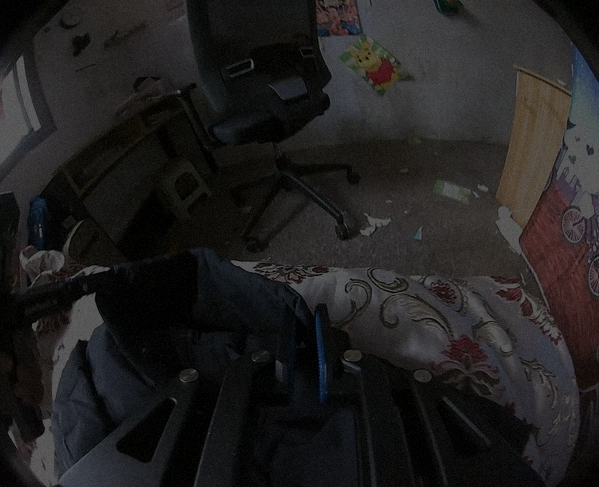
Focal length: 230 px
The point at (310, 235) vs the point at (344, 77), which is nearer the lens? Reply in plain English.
Of the two, the point at (310, 235) and the point at (344, 77), the one nearest the camera is the point at (310, 235).
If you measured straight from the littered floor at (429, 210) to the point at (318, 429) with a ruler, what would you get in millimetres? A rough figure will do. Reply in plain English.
The 3D distance between the littered floor at (429, 210) and the point at (318, 429) comes to 1018 mm.
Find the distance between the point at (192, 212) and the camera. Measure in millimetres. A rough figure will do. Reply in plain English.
The depth of the point at (192, 212) is 1301 mm.
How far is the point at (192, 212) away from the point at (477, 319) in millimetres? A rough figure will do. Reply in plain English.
The distance separating the point at (192, 212) and the point at (477, 319) is roughly 1448 mm.
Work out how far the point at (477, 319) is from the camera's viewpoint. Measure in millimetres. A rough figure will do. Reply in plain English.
In camera coordinates, the point at (477, 319) has a depth of 178 mm.
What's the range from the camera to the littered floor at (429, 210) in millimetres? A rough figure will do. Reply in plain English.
The camera sees the littered floor at (429, 210) at a depth of 914 mm.
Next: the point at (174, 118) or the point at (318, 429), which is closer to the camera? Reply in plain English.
When the point at (174, 118) and the point at (318, 429) are compared by distance to the camera, the closer is the point at (318, 429).
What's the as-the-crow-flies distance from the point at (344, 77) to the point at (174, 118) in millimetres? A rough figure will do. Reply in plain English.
The distance separating the point at (344, 77) and the point at (174, 118) is roughly 1108 mm.
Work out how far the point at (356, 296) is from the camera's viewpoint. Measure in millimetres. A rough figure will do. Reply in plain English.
The point at (356, 296) sits 224 mm from the camera.
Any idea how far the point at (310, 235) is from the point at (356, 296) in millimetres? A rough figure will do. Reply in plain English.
As the crow flies, the point at (310, 235) to the point at (356, 296) is 746 mm.
